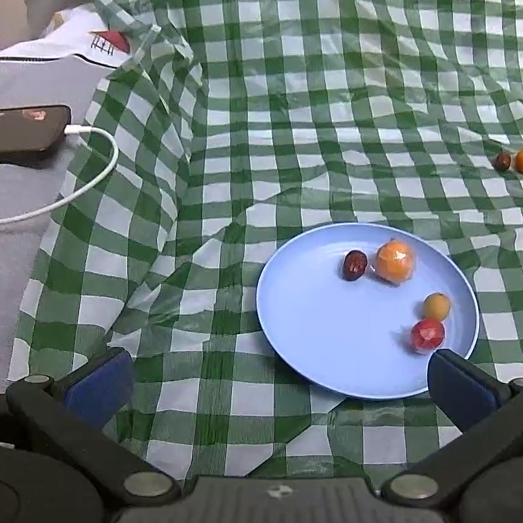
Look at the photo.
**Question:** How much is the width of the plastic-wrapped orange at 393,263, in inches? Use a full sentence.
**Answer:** The span of the plastic-wrapped orange at 393,263 from edge to edge is 1.5 inches.

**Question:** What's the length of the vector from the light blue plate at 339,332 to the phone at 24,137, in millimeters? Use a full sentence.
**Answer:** A straight line from the light blue plate at 339,332 to the phone at 24,137 would be 312 millimeters long.

